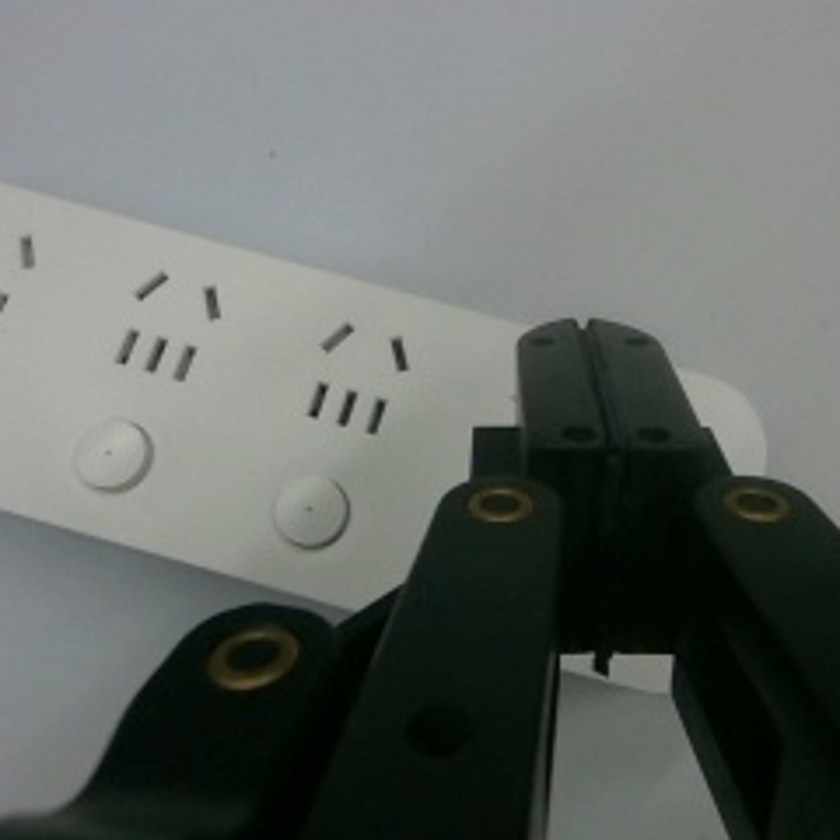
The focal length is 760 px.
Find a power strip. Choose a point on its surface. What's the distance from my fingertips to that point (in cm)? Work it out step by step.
Where the fingertips would meet: at (596, 433), depth ≈ 11.2 cm
Power strip: at (124, 379), depth ≈ 16.1 cm
Ahead = object depth - fingertip depth = 16.1 - 11.2 = 4.9 cm
Right of the fingertips ≈ -9.6 cm
Down from the fingertips ≈ -1.1 cm
Total distance = √(ahead² + right² + down²) = √(4.9² + (-9.6)² + (-1.1)²) = 10.8 cm
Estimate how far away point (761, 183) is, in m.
0.215
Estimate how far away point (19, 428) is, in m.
0.157
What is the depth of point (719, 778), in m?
0.075
